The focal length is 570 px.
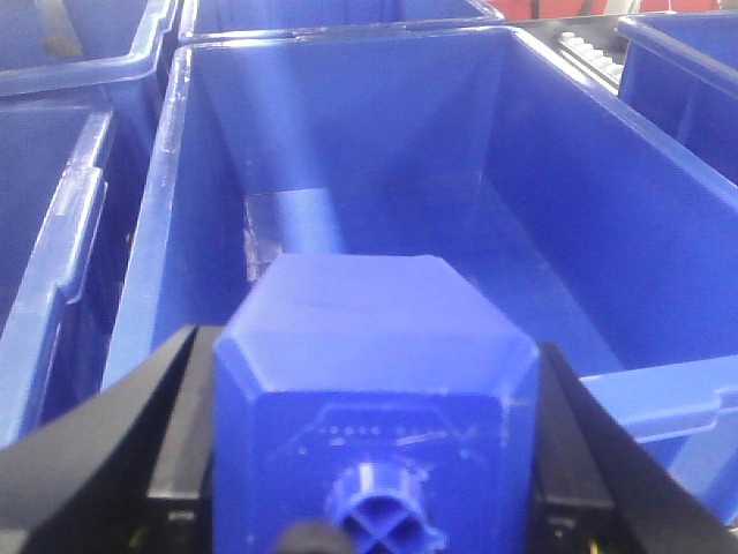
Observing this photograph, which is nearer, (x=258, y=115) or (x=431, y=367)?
(x=431, y=367)

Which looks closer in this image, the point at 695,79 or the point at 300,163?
the point at 695,79

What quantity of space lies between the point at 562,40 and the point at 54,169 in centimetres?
82.6

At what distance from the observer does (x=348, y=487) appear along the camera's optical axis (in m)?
0.07

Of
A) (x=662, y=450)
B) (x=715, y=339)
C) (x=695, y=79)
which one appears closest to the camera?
(x=662, y=450)

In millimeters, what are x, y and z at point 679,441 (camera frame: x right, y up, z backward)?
(143, -84, -254)

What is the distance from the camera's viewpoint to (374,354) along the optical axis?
7.4cm

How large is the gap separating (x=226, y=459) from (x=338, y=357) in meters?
0.02

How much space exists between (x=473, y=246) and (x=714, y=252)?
250mm

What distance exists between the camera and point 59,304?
28.5cm

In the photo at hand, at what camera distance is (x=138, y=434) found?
0.256 ft

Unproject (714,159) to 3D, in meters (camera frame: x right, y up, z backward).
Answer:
(0.331, 0.085, -0.530)

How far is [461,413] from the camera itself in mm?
68

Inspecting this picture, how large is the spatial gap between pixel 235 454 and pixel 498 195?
2.005 feet

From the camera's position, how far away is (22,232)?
0.51 m

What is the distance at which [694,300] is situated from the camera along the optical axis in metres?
0.37

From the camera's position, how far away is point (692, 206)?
36.4 cm

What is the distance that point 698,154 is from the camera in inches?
21.67

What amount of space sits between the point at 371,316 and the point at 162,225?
0.26 metres

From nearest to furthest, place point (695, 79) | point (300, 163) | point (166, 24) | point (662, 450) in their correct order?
point (662, 450)
point (695, 79)
point (166, 24)
point (300, 163)

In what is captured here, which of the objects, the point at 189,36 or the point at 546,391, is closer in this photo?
the point at 546,391

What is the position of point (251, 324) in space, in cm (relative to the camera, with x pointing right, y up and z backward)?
(-1.5, -1.0, -8.0)
